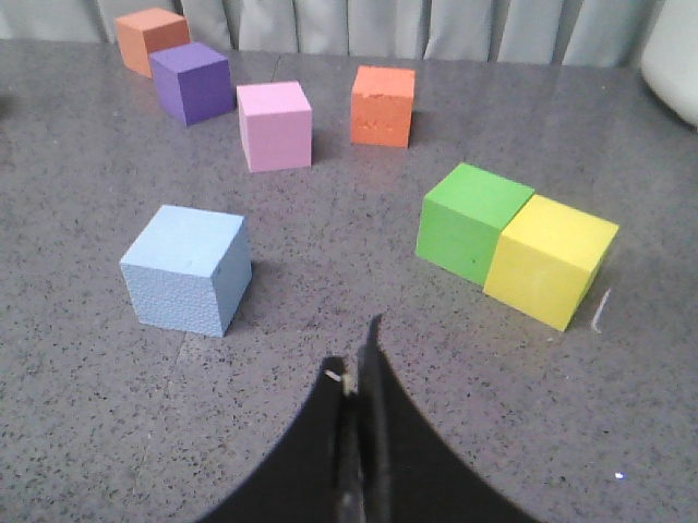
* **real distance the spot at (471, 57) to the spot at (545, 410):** 53.9 centimeters.
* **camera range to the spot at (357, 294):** 39.8 centimeters.
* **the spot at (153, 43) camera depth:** 62.9 centimeters.
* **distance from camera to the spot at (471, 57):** 73.0 centimeters.
